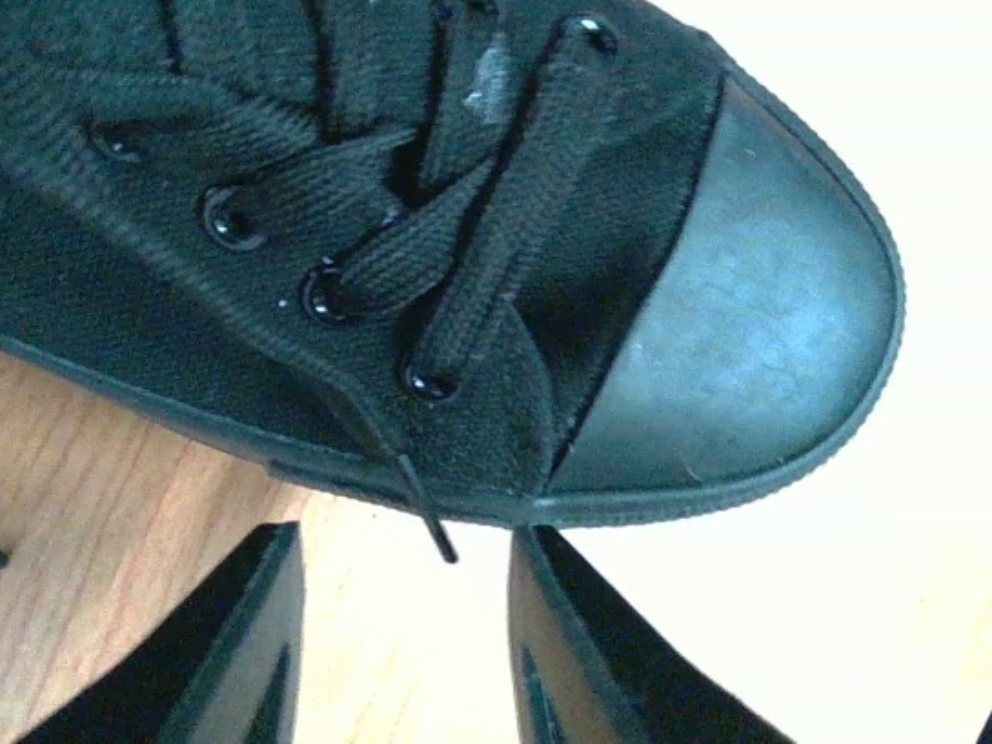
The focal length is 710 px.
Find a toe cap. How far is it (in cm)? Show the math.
Location: (739, 324)
Endpoints: (683, 513), (829, 176)
Size in the image = √((829 - 683)² + (513 - 176)²) = 367 px
True size ≈ 5.4 cm
Distance = focal length · true size / size in the image = 710 · 5.4 / 367 = 10.4 cm
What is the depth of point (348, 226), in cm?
8.9
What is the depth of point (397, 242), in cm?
8.8
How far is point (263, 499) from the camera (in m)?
0.131
